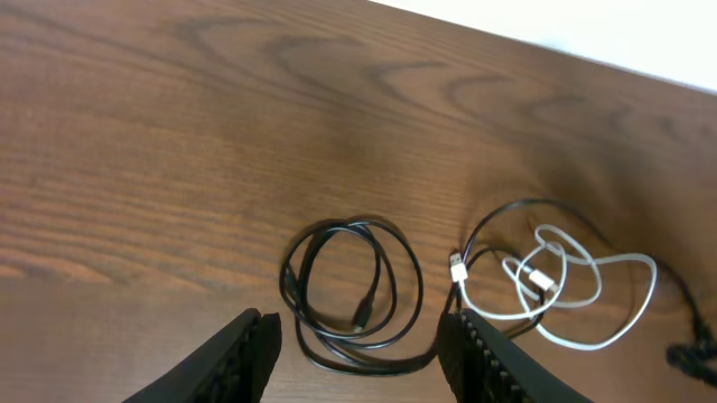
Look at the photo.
Of pixel [610, 174] and pixel [462, 202], which lies nearer to the camera? Tell me briefly.
The closer one is pixel [462, 202].
farther from camera: pixel [204, 383] or pixel [38, 121]? Tell me briefly.
Probably pixel [38, 121].
For this image, determine the depth of pixel [42, 138]. Report lengths in inches. Tell me briefly.
12.1 in or so.
